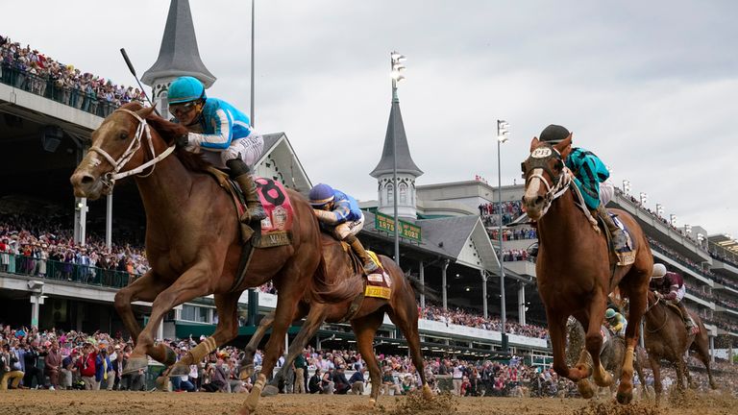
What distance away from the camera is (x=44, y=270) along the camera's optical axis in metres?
25.2

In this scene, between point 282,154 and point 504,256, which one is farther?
point 504,256

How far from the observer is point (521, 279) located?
5962cm

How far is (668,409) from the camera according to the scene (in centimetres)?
1262

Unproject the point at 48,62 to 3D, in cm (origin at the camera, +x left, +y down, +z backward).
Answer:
(950, -429, -2777)

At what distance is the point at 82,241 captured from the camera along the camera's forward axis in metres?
28.4

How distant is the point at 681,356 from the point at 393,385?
1180cm

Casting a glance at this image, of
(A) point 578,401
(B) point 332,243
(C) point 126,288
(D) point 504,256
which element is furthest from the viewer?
(D) point 504,256

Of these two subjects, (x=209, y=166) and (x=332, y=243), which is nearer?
(x=209, y=166)

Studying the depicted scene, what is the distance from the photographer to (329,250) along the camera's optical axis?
12031 millimetres

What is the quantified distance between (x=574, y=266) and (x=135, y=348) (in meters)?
4.37

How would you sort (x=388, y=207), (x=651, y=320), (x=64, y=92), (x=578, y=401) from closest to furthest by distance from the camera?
(x=651, y=320) → (x=578, y=401) → (x=64, y=92) → (x=388, y=207)

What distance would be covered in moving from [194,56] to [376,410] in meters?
39.1

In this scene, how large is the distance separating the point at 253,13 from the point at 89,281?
9.53 meters

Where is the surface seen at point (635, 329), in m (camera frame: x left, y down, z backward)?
(-3.14, 1.43, -11.02)

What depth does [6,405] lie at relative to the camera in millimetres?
10664

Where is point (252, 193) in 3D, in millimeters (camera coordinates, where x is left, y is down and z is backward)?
(1073, -128, -8609)

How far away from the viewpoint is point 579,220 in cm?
936

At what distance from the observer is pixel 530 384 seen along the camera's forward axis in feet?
107

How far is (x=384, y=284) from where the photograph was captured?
1459 cm

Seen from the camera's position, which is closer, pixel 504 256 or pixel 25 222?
pixel 25 222

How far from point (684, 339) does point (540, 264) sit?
8.49m

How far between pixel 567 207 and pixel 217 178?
342cm
